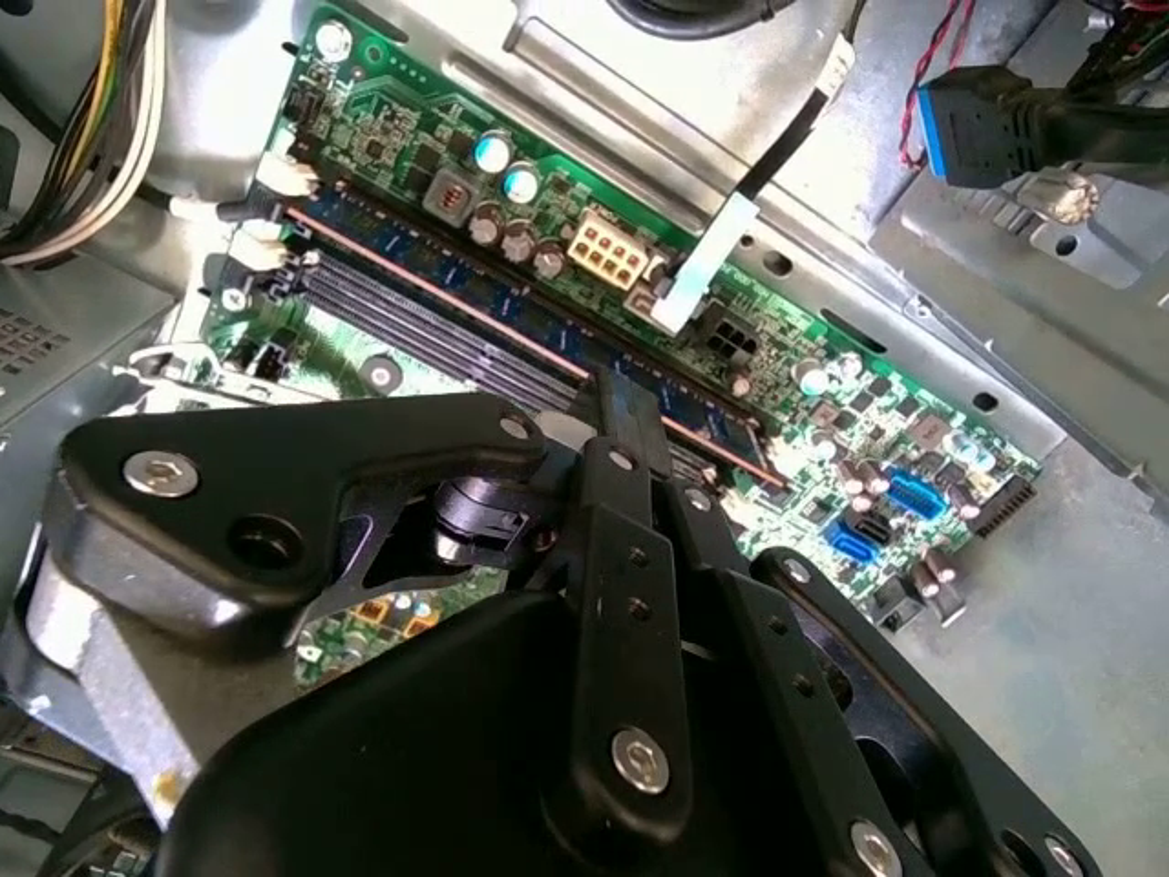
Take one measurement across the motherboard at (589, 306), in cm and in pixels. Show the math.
Actual span ~ 24.1 cm
Opposite edges: (258, 178), (1033, 478)
Span in the image = sqrt((1033 - 258)**2 + (478 - 178)**2) = 831 px
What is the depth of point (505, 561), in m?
0.11
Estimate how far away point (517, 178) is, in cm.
17.5
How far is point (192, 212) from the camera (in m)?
0.19
